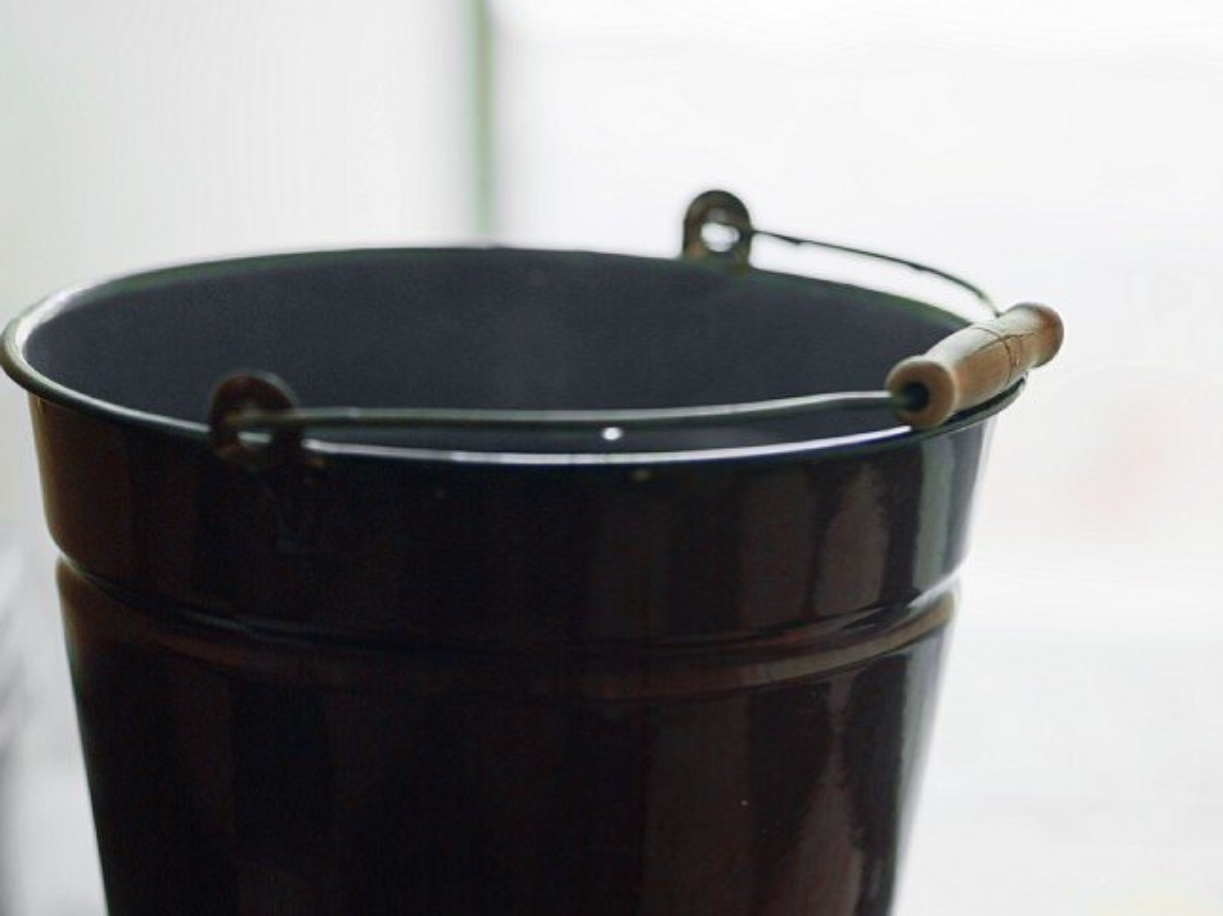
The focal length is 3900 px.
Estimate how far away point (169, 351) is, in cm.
120.1
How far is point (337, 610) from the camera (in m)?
1.039
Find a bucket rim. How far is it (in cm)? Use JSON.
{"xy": [447, 457], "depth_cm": 101.5}
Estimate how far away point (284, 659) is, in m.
1.054
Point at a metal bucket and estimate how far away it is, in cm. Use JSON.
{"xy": [491, 799], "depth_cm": 106.1}
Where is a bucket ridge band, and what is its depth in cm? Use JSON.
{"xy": [542, 655], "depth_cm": 104.5}
